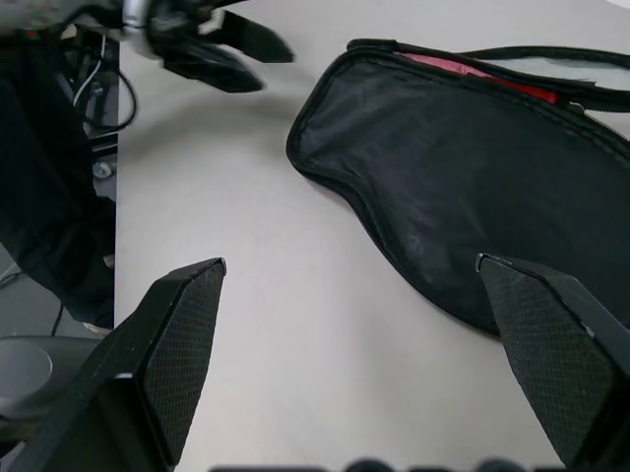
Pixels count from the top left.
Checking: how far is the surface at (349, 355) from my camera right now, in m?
It's roughly 0.215 m from the lens.
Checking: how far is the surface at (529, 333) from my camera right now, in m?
It's roughly 0.081 m from the lens.
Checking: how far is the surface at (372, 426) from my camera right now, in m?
It's roughly 0.192 m from the lens.
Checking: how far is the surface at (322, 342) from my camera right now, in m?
It's roughly 0.221 m from the lens.
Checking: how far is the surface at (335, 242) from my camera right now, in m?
It's roughly 0.261 m from the lens.
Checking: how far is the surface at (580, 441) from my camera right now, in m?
It's roughly 0.066 m from the lens.
